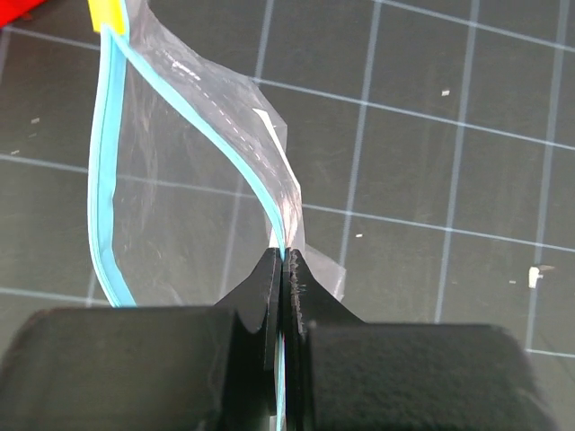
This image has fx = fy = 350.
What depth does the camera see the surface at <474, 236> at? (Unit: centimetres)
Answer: about 35.0 centimetres
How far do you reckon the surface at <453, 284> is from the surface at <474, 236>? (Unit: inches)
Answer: about 2.1 inches
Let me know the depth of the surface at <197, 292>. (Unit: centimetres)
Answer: about 30.7 centimetres
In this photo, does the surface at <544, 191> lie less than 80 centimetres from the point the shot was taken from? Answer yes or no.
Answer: yes
